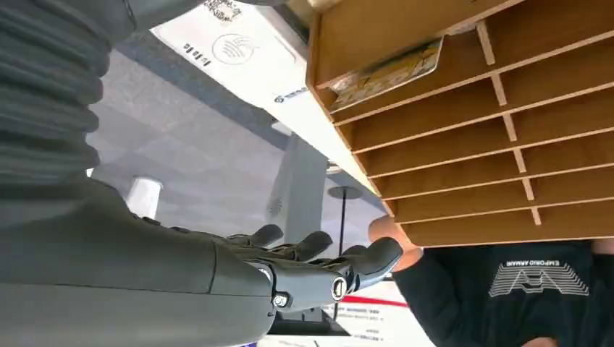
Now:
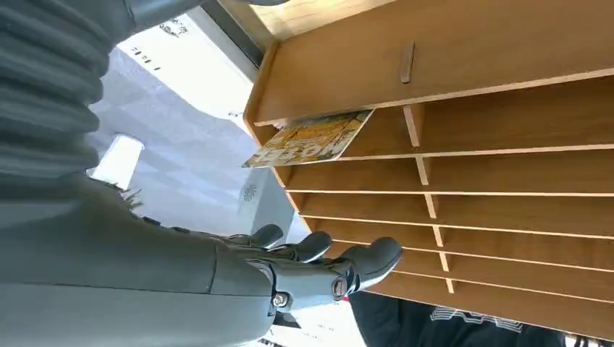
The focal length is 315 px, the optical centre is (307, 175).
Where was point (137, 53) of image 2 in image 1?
[189, 49]
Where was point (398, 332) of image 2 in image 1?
[459, 315]
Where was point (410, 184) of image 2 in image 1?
[486, 110]
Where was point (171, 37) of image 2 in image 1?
[224, 22]
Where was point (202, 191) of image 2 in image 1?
[224, 220]
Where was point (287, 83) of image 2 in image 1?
[342, 43]
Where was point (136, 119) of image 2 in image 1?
[152, 159]
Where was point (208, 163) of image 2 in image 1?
[226, 191]
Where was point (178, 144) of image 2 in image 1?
[195, 177]
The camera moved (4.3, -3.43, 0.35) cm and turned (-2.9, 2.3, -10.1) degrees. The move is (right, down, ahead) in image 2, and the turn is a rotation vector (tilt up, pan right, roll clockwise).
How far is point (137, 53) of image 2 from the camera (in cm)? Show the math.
In image 1: (189, 49)
Lens distortion: small
Corrected for the turn = (189, 49) rotated by (2.9, -2.3, 10.1) degrees = (198, 7)
Parallax in x = 198 − 137 = 61 px
Pixels from centre = 198 − 307 = -109 px
Depth = (focal length × move right − pixels from centre × move ahead) / parallax = (315 × 4.3 − (-109) × 0.35) / 61 = (1354.5 − (-38.15)) / 61 = 1392.65 / 61 = 22.8 cm
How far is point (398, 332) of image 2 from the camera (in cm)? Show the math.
In image 1: (459, 315)
Lens distortion: small
Corrected for the turn = (459, 315) rotated by (2.9, -2.3, 10.1) degrees = (416, 316)
Parallax in x = 416 − 398 = 18 px
Pixels from centre = 416 − 307 = 109 px
Depth = (focal length × move right − pixels from centre × move ahead) / parallax = (315 × 4.3 − 109 × 0.35) / 18 = (1354.5 − 38.15) / 18 = 1316.35 / 18 = 73.1 cm
